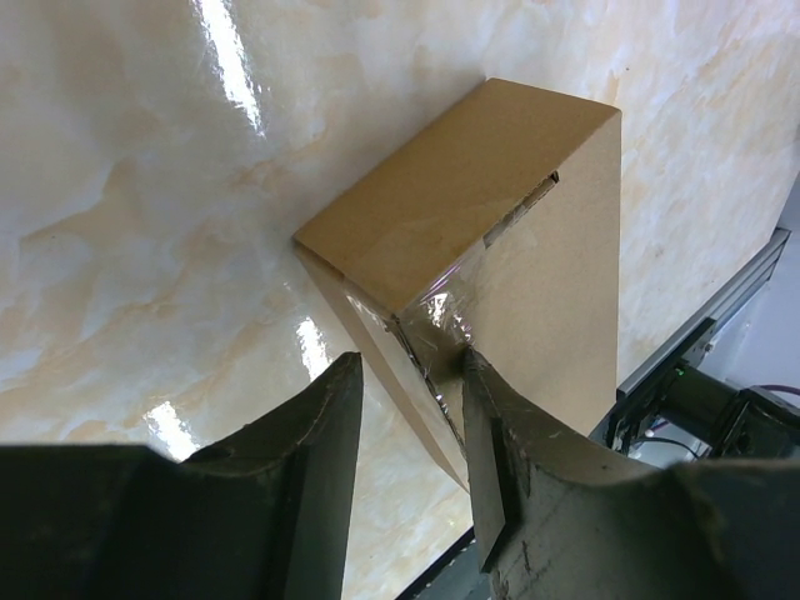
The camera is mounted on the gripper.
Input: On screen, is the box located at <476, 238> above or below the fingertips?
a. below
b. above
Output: b
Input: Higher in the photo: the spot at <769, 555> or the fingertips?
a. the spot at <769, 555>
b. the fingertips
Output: b
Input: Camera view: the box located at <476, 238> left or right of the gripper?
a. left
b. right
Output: b
